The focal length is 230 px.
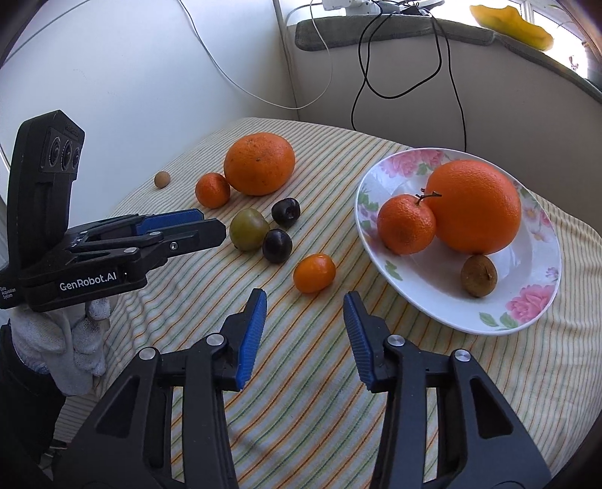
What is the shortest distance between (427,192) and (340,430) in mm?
151

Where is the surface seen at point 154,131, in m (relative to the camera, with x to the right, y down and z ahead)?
(-0.253, -0.183, 0.305)

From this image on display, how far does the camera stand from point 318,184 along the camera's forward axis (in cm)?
22.5

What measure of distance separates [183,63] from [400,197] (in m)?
0.418

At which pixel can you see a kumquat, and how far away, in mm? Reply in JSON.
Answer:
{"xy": [314, 272], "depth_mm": 140}

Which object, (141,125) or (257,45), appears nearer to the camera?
(141,125)

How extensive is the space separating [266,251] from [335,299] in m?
0.059

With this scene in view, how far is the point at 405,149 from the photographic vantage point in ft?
0.806

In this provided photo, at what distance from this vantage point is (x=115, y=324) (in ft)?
0.481

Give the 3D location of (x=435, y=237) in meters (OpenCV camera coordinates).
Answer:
(0.099, -0.001, 0.151)

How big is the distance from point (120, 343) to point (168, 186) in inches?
9.34

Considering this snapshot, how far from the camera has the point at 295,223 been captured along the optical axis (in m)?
0.196

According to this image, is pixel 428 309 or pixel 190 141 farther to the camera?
pixel 190 141

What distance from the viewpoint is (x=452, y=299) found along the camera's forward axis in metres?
0.112

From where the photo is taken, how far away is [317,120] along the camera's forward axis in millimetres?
528

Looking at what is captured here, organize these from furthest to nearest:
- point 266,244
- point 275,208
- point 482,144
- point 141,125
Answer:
1. point 482,144
2. point 141,125
3. point 275,208
4. point 266,244

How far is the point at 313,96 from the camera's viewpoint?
48.1 centimetres

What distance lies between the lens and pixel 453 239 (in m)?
0.122
